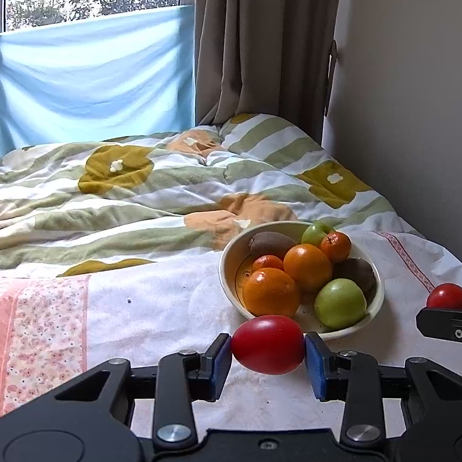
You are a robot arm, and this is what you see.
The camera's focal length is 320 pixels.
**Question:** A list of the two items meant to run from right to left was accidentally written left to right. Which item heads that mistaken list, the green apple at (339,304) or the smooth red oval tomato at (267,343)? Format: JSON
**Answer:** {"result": "the smooth red oval tomato"}

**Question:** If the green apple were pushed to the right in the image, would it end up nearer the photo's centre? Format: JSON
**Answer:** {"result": "no"}

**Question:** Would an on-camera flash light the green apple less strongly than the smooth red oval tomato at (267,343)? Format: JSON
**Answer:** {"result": "yes"}

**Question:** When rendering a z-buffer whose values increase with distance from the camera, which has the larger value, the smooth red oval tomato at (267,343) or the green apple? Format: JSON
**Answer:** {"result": "the green apple"}

